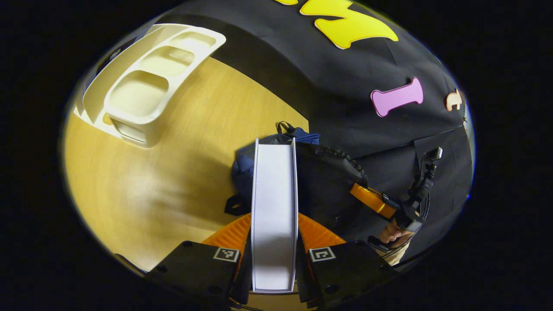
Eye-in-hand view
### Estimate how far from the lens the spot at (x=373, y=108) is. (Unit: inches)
It's about 18.0in away.

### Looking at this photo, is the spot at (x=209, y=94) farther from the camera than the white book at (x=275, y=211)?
yes

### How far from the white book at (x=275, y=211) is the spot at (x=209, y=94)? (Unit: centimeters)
Looks like 42.4cm.

